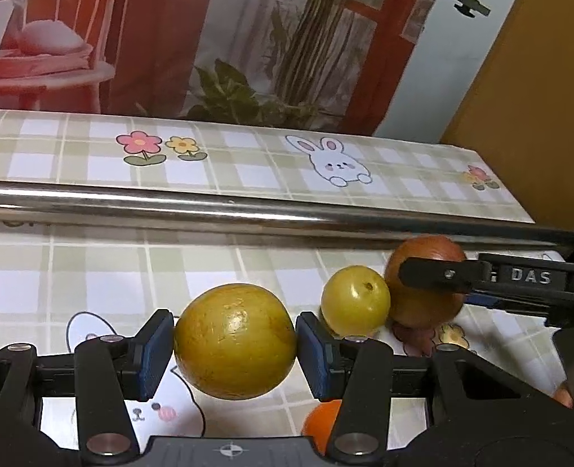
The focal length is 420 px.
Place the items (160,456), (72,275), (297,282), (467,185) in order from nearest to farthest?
(160,456) → (72,275) → (297,282) → (467,185)

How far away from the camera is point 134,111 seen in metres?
0.530

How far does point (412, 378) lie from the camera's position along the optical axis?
0.095 meters

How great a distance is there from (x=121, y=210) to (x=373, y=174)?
262 mm

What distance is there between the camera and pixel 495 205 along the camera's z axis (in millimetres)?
482

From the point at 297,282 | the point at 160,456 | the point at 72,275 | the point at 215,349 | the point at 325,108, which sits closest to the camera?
the point at 160,456

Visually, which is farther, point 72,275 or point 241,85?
point 241,85

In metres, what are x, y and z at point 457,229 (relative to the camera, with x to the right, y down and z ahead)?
(0.154, -0.003, 0.357)

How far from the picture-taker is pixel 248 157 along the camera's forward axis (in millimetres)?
366

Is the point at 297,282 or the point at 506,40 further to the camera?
the point at 506,40

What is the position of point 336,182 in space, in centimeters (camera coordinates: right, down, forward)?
(4.6, -4.6, 38.3)

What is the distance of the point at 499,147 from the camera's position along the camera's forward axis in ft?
1.865

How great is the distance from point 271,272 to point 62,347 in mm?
138

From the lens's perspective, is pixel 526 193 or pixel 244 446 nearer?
pixel 244 446

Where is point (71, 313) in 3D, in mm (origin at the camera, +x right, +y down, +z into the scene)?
(-114, 44, 201)

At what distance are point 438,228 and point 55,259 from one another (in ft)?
0.969

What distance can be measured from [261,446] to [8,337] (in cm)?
17.9

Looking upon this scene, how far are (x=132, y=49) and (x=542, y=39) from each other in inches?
22.02

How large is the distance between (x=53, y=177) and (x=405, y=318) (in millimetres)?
259

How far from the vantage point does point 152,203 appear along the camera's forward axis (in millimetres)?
249

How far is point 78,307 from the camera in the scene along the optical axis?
20.5 centimetres

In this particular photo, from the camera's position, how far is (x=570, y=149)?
50.3cm

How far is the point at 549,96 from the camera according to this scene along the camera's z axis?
19.43 inches
